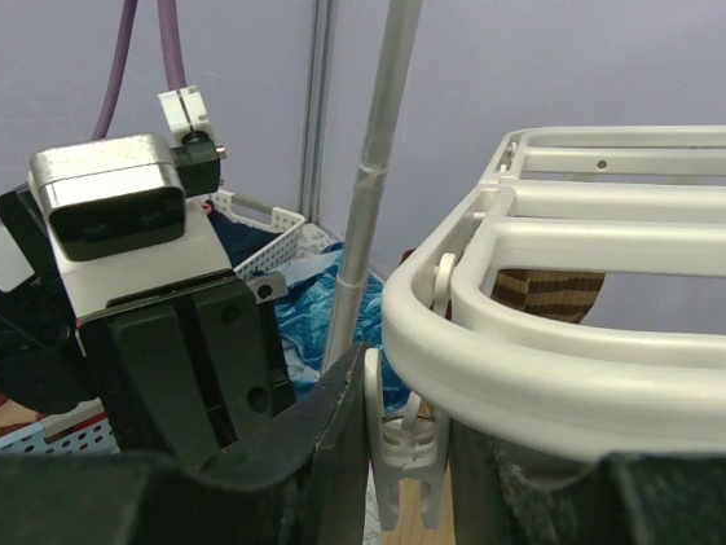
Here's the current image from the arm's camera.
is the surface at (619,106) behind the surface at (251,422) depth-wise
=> yes
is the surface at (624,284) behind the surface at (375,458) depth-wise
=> yes
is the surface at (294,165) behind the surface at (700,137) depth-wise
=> yes
